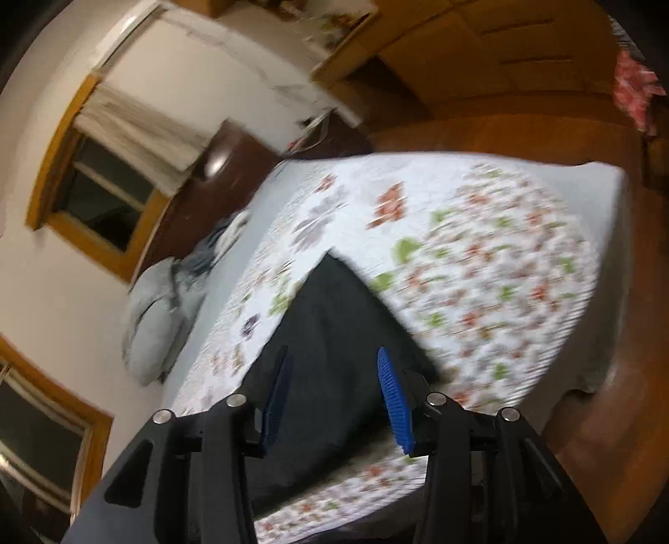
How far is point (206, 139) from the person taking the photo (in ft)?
5.223

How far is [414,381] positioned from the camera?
3.35 inches

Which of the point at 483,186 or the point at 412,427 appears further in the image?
the point at 483,186

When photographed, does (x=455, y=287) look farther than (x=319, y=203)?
No

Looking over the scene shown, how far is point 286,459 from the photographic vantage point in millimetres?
196

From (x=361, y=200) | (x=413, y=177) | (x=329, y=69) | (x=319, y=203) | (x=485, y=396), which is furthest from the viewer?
(x=329, y=69)

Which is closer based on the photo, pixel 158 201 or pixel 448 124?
pixel 448 124

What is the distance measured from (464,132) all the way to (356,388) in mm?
1387

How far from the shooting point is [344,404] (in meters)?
0.185

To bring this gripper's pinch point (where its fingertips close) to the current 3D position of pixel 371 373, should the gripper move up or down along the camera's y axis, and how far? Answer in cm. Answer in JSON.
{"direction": "down", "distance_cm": 3.2}

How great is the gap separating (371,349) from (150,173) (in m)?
2.158

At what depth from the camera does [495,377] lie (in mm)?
147

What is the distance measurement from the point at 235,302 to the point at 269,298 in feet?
1.068

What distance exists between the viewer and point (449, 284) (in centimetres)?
18.8

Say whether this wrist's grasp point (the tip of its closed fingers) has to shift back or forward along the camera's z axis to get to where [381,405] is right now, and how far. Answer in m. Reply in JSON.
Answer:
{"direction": "forward", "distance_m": 0.037}

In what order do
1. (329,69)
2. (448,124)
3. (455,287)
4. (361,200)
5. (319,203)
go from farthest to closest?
(329,69) > (448,124) > (319,203) > (361,200) > (455,287)

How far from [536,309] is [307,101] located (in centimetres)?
230.0

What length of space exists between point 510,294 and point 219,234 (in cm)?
164.7

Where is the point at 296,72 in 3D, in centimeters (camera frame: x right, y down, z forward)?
(-32.5, -183.2, 165.2)

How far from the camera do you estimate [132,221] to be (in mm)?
1777

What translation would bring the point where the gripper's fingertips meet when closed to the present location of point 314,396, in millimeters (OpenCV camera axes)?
(-18, 65, 83)

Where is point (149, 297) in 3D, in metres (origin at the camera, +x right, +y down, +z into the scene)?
(-1.059, 0.085, 1.199)

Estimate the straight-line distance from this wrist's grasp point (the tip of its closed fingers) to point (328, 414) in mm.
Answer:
94

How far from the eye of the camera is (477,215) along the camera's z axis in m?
0.193

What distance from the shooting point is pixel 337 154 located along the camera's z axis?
168.9 cm

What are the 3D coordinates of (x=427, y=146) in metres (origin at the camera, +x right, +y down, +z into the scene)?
(0.535, -0.776, 1.242)

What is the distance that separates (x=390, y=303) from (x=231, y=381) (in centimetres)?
39.9
